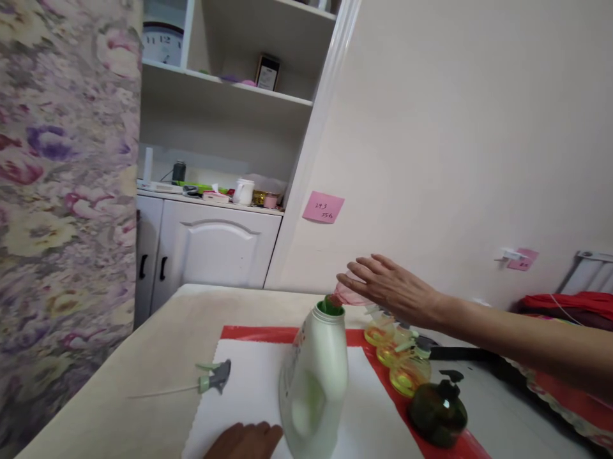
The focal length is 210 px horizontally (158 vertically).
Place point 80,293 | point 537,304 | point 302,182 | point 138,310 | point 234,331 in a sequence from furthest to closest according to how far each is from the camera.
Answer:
point 537,304 → point 138,310 → point 302,182 → point 234,331 → point 80,293

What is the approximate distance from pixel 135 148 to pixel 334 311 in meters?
0.543

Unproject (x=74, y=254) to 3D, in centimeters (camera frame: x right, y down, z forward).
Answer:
(-45.7, 6.5, 39.9)

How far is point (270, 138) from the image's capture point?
1.127m

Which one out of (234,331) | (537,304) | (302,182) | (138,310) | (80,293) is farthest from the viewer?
(537,304)

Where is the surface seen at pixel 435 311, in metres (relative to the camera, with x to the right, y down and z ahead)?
(0.149, 0.126, 0.246)

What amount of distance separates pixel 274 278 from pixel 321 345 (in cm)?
54.6

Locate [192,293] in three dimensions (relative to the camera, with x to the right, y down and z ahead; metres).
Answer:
(-0.406, 0.301, 0.734)

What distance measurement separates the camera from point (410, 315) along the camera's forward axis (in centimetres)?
26.1

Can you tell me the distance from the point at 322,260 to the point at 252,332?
426 mm

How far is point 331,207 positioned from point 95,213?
25.90 inches

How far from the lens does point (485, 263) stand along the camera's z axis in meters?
1.091

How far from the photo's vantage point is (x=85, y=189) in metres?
0.364

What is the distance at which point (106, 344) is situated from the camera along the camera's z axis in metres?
0.492

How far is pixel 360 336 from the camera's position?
0.673m

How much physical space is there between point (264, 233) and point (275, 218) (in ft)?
0.293

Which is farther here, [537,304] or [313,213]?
[537,304]

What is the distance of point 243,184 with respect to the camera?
0.779 metres

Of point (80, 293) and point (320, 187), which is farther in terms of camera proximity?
point (320, 187)

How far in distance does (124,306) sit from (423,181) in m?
1.052

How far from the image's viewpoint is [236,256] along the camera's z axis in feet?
2.688

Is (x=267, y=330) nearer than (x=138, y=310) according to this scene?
Yes

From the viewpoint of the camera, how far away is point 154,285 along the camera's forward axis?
32.17 inches
